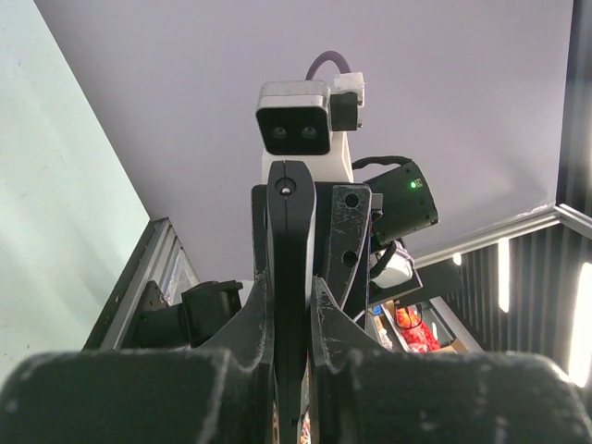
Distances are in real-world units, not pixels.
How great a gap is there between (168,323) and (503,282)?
348.9cm

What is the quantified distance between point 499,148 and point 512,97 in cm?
11.1

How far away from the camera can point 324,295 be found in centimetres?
11.2

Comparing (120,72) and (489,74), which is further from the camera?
(489,74)

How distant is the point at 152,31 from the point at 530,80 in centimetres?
74.5

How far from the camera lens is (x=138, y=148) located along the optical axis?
69.6cm

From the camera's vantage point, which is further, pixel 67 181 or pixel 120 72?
pixel 120 72

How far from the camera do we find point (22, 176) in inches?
15.04

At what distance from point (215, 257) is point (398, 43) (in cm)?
59.0

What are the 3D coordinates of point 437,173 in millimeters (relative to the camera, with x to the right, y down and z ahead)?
(317, -118, 822)

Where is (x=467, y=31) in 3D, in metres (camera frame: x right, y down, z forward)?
(0.320, -0.367, 0.680)

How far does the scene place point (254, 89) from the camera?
67.7 cm

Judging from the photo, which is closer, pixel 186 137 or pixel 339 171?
pixel 339 171

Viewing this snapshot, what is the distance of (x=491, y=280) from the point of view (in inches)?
140.58

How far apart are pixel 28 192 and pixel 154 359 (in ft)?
1.454

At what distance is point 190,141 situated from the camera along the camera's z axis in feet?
2.313

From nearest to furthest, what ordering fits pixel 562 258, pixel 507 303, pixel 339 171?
pixel 339 171, pixel 562 258, pixel 507 303

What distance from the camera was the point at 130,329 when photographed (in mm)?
488

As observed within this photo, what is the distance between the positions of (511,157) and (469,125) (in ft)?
0.484

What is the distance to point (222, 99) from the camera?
0.677 metres

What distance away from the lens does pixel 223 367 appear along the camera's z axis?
1.49 inches

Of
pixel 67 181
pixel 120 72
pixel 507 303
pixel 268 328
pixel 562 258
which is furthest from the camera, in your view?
pixel 507 303

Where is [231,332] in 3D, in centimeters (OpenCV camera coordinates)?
(-1.6, 2.6, 8.7)
